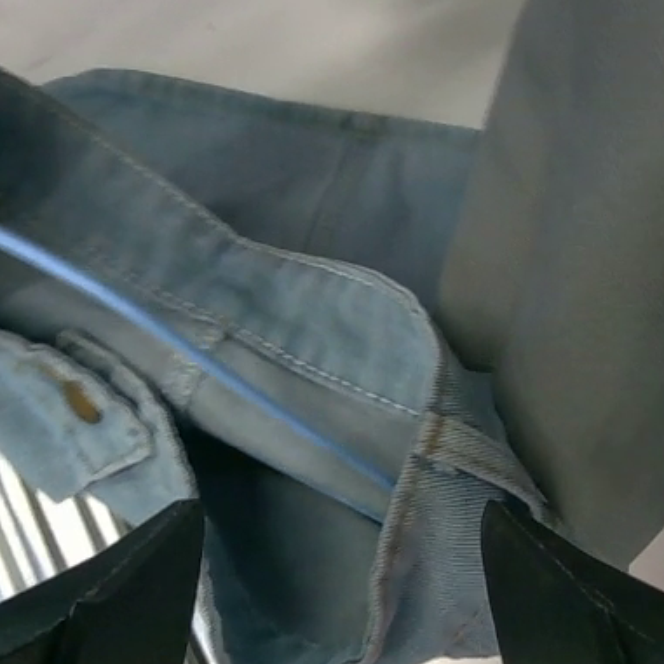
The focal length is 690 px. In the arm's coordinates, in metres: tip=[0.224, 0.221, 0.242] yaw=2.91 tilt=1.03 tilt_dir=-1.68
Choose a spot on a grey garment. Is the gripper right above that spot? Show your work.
Grey garment: pixel (386, 602)
Going straight down, the gripper lands at: (388, 517)
Gap right in the picture ≈ 0.003 m
Gap up in the picture ≈ -0.024 m
Picture right, in the arm's axes = (cos(yaw), sin(yaw)) = (cos(2.91), sin(2.91)) = (-0.973, 0.230)
Picture up, in the arm's axes = (-sin(yaw), cos(yaw)) = (-0.230, -0.973)
Move = gap right × picture right + gap up × picture up = 0.003 × (-0.973, 0.230) + (-0.024) × (-0.230, -0.973) = (0.003, 0.024) m
New position = tip + move = (0.224, 0.221) + (0.003, 0.024) = (0.227, 0.245) m
Length of the move = √(0.003² + 0.024²) = 0.024 m
Lined up (within 0.02 m)? 0.024 ≥ 0.02, so no
